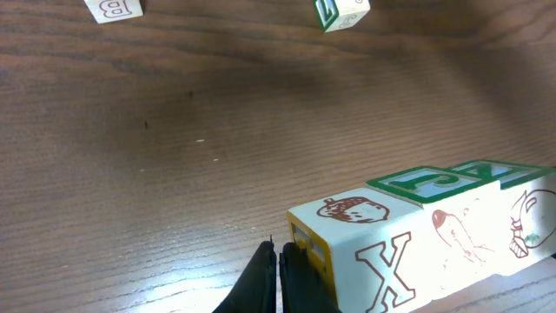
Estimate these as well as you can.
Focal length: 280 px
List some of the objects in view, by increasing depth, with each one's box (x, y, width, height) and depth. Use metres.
- white toy letter block: [288, 188, 143, 125]; 0.080 m
- white toy letter block: [367, 167, 136, 132]; 0.092 m
- white toy letter block: [451, 160, 105, 116]; 0.098 m

